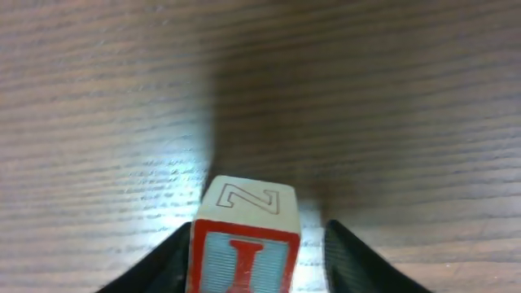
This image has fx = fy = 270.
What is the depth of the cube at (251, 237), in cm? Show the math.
Actual size ≈ 3.0 cm
Edge pixels: (192, 233), (299, 242)
Size in the image = √((299 − 192)² + (242 − 233)²) = 107 px
Distance = focal length × actual size / size in the image = 270 × 3.0 / 107 = 7.6 cm
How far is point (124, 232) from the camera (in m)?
0.11
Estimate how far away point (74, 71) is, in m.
0.09
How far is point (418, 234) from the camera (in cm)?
10.3
